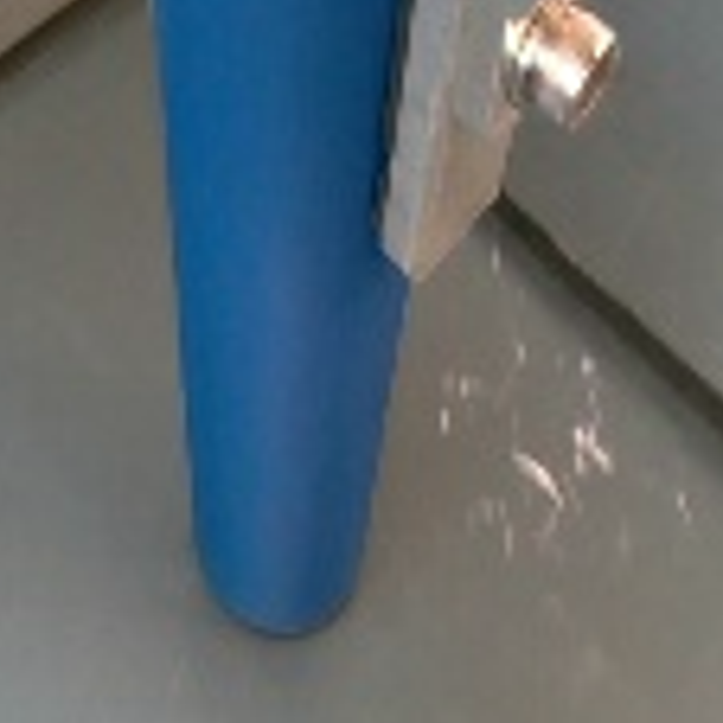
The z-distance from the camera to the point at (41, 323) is 26.2 centimetres.
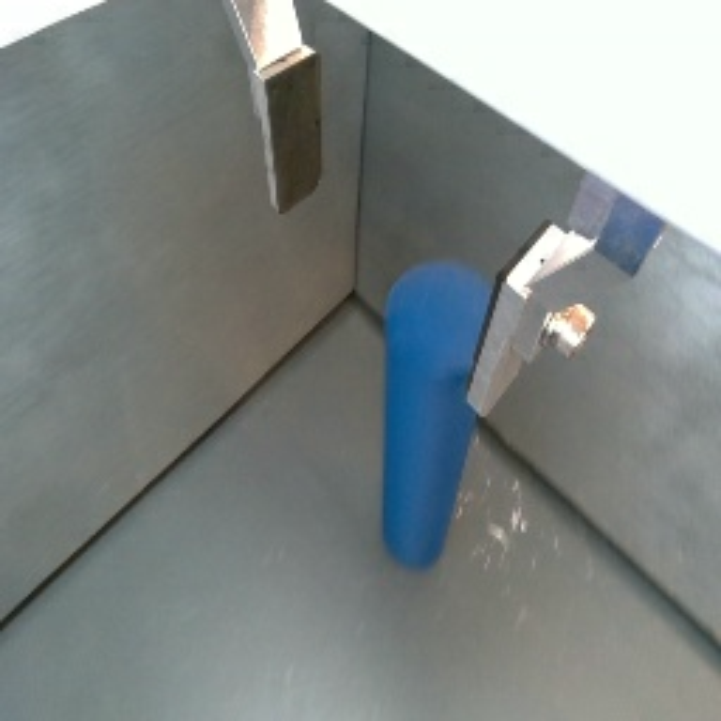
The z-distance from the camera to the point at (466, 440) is 18.2 centimetres.
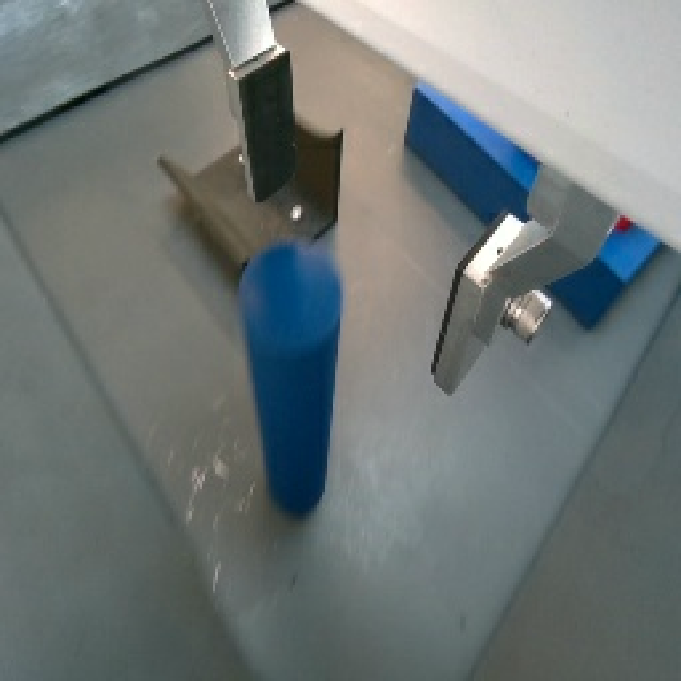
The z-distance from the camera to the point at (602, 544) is 25.0 centimetres.
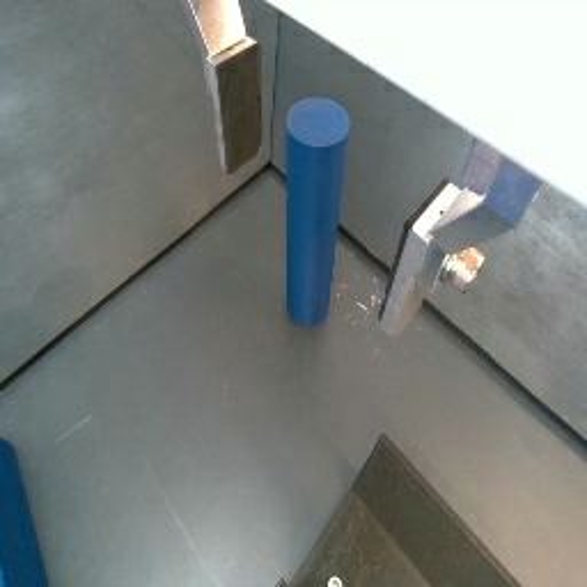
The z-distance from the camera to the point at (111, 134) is 33.7 centimetres.
